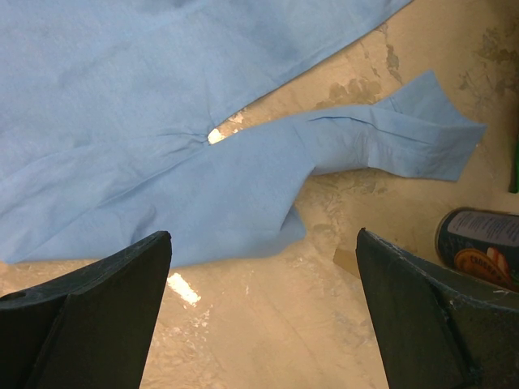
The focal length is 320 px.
From the end effector fingertips to the can at column 476, row 239 it is 10.2 inches.
The Euclidean distance from the gripper fingertips to the garment at column 116, row 89 is 8.3 inches.
